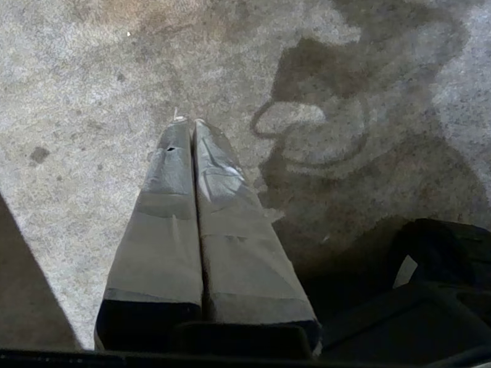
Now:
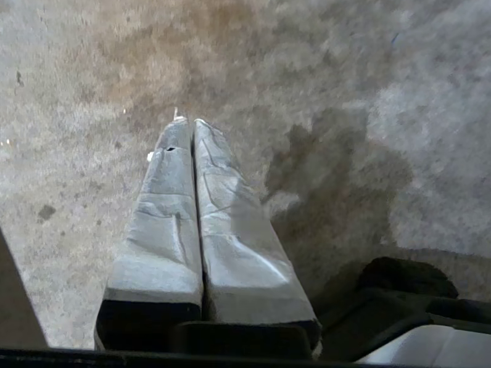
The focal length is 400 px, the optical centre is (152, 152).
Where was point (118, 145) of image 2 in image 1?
[121, 77]
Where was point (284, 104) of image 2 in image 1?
[337, 26]
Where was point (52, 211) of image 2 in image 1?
[45, 153]
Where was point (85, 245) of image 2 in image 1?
[85, 191]
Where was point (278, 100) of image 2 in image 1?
[330, 21]
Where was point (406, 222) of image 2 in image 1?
[466, 176]
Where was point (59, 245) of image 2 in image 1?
[56, 191]
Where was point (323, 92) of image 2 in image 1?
[392, 11]
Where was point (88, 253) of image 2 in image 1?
[89, 199]
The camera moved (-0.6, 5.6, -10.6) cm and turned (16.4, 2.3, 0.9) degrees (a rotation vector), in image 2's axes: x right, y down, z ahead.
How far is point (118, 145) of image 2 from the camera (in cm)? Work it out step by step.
Same point in image 1: (121, 77)
Lens distortion: small
Corrected for the turn = (121, 77) rotated by (-16.4, -2.3, -0.9) degrees = (105, 193)
Shift in y = 193 − 145 = 48 px
Pixels from centre = 193 − 152 = 41 px
Depth = (focal length × move down − pixels from centre × move ahead) / shift = (400 × 5.6 − 41 × (-10.6)) / 48 = (2240 − (-434.6)) / 48 = 2674.6 / 48 = 55.7 cm
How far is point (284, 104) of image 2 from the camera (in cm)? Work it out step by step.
Same point in image 1: (337, 26)
Lens distortion: small
Corrected for the turn = (337, 26) rotated by (-16.4, -2.3, -0.9) degrees = (309, 143)
Shift in y = 143 − 104 = 39 px
Pixels from centre = 143 − 152 = -9 px
Depth = (focal length × move down − pixels from centre × move ahead) / shift = (400 × 5.6 − (-9) × (-10.6)) / 39 = (2240 − 95.4) / 39 = 2144.6 / 39 = 55.0 cm
